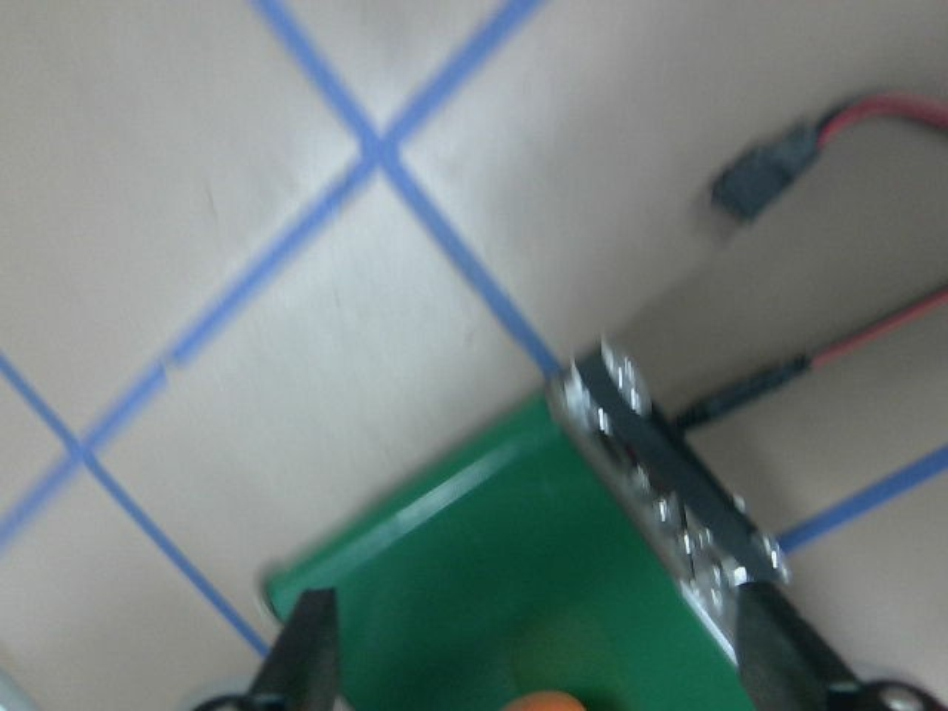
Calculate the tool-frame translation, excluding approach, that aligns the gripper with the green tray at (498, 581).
It's 0.6 cm left and 3.6 cm down in the gripper's frame.
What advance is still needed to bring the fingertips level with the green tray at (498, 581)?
Roughly 9.2 cm.
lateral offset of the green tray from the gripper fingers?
About 0.6 cm left.
